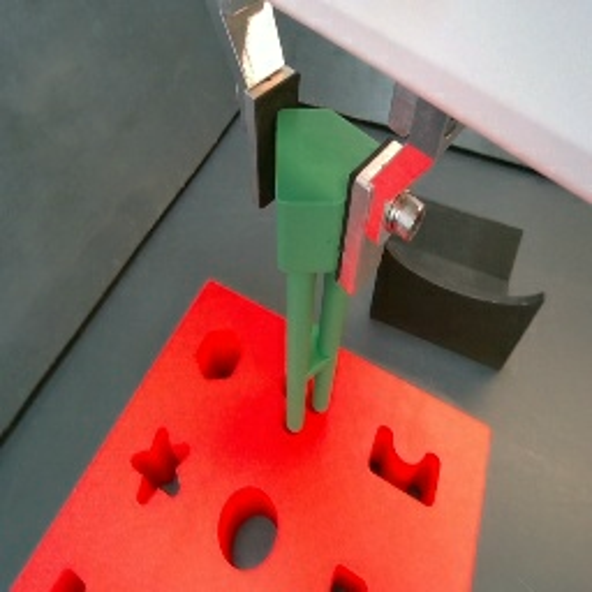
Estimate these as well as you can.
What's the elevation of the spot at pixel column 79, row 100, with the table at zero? It's 98 mm up.
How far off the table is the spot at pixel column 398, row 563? Its height is 51 mm.
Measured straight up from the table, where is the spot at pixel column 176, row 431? Its height is 51 mm.
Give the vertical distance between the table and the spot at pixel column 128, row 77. It's 87 mm up.
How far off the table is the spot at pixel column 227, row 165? It's 0 mm up.
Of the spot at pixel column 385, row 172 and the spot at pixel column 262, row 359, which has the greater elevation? The spot at pixel column 385, row 172 is higher.
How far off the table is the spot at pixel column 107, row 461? It's 51 mm up.
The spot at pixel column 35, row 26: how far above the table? It's 143 mm up.
